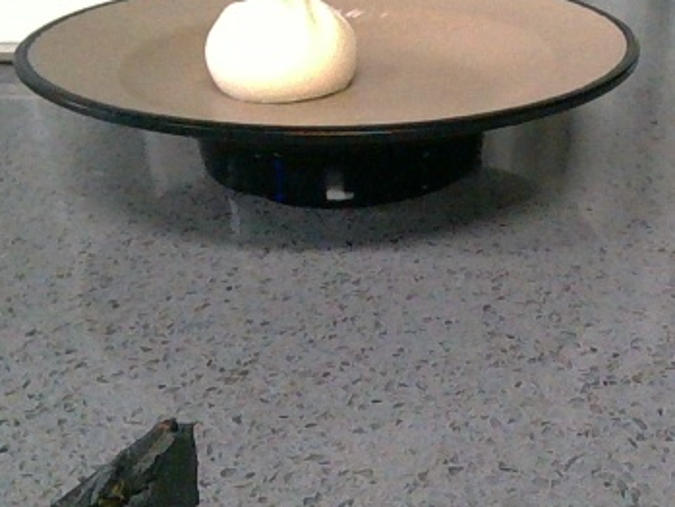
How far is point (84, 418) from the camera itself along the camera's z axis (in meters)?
0.187

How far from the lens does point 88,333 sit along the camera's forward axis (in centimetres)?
21.8

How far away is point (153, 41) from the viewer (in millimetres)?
325

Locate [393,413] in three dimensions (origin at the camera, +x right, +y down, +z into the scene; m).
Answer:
(0.013, 0.038, 0.180)

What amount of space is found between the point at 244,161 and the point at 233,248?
4.1cm

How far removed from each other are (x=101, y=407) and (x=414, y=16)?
24.9 cm

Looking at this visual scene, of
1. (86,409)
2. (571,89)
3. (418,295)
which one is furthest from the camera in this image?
(571,89)

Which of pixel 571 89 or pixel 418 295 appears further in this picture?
pixel 571 89

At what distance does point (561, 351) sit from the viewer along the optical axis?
7.67 inches

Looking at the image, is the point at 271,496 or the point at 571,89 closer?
the point at 271,496

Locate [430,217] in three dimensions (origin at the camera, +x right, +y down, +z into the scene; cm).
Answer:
(3.2, -1.2, 26.7)

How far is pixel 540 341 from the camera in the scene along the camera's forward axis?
7.86 inches

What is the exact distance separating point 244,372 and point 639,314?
0.356 ft

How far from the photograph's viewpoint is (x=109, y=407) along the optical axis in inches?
7.48

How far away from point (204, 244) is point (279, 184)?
0.035m

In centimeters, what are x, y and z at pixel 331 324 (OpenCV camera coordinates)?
(-0.1, 2.0, 21.3)

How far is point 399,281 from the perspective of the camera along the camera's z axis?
232 mm

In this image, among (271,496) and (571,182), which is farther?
(571,182)

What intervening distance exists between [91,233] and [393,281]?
10.8cm

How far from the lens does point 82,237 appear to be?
0.271 m

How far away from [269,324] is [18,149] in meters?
0.185

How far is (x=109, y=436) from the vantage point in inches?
7.13

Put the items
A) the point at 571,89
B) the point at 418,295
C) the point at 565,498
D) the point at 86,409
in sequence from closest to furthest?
the point at 565,498
the point at 86,409
the point at 418,295
the point at 571,89
